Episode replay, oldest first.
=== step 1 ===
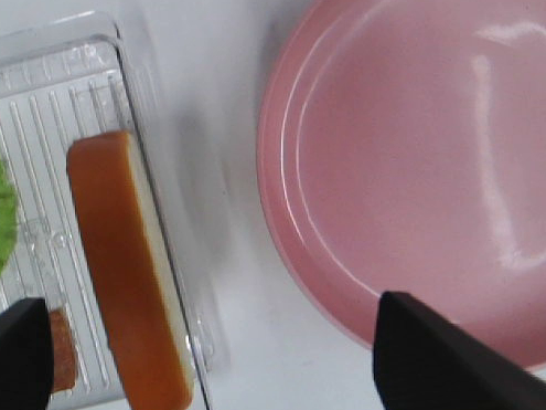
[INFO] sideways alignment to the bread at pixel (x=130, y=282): 2.3 cm to the left.
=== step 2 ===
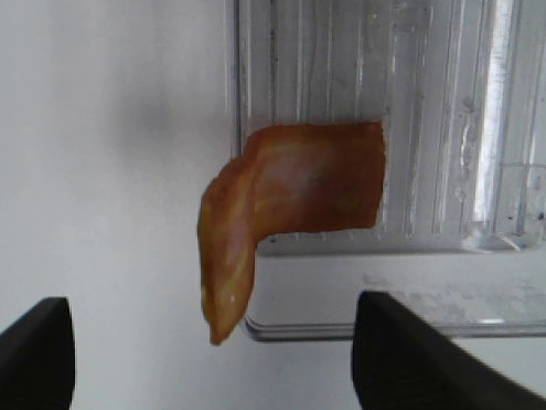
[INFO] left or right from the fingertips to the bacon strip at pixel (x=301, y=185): Right.
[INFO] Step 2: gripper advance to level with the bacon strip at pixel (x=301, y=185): 9.6 cm.
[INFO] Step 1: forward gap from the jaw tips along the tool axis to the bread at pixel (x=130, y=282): 3.7 cm.
